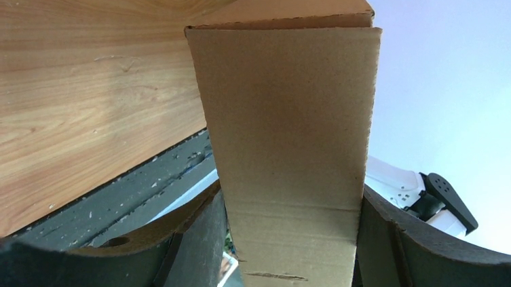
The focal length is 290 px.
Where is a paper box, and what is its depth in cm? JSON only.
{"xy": [284, 47], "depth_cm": 7.9}
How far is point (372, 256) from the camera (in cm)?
9.4
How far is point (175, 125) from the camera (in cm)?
28.7
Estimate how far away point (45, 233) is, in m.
0.21
